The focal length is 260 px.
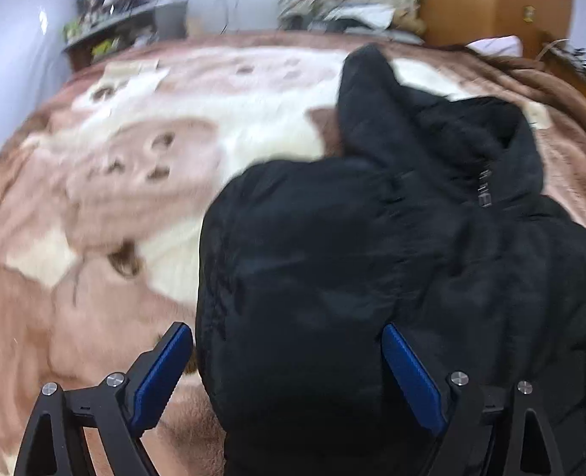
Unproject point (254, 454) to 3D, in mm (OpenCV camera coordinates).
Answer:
(-21, 120, 108)

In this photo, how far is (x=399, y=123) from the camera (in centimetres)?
23.5

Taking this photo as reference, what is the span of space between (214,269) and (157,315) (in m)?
0.083

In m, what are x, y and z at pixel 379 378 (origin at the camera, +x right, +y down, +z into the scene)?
(0.043, 0.068, 0.110)

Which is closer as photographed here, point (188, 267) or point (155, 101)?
point (188, 267)

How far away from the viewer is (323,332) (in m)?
0.123

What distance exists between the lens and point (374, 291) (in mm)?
133

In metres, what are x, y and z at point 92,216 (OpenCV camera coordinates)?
(-0.221, -0.027, 0.227)

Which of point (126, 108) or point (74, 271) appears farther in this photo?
point (126, 108)

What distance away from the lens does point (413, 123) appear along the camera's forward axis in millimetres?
240

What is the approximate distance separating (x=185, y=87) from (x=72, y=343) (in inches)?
19.03

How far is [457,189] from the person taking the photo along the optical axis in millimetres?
215

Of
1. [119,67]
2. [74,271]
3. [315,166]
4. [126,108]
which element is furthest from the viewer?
[119,67]

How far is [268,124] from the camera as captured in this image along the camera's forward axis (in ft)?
1.075

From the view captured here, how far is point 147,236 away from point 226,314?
0.138 metres

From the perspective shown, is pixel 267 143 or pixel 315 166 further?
pixel 267 143

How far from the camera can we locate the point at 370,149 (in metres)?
0.236

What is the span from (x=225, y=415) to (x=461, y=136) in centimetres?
34.7

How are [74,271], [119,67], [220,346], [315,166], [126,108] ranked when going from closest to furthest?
1. [220,346]
2. [315,166]
3. [74,271]
4. [126,108]
5. [119,67]

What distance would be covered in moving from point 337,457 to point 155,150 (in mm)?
365

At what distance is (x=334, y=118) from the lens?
12.93 inches

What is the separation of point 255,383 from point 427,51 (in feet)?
3.645

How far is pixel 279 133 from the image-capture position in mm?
312
